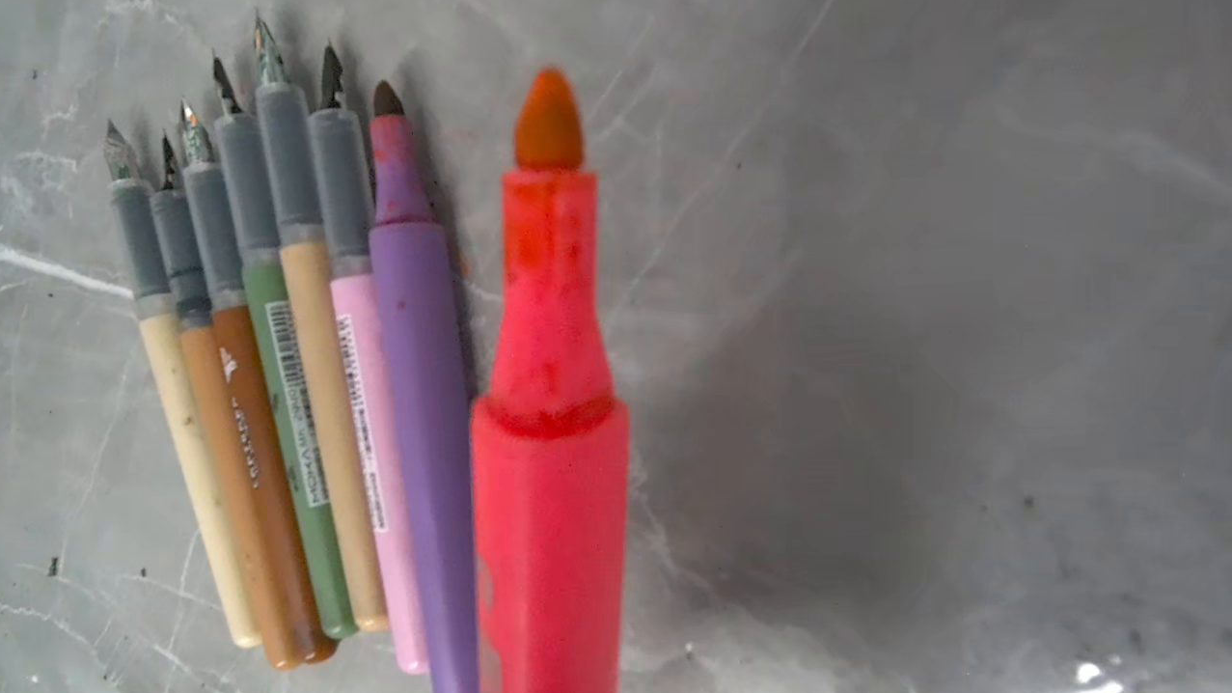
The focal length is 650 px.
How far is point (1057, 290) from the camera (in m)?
0.093
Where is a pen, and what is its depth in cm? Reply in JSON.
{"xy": [546, 417], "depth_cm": 5.7}
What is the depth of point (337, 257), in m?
0.133
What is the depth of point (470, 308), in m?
0.133
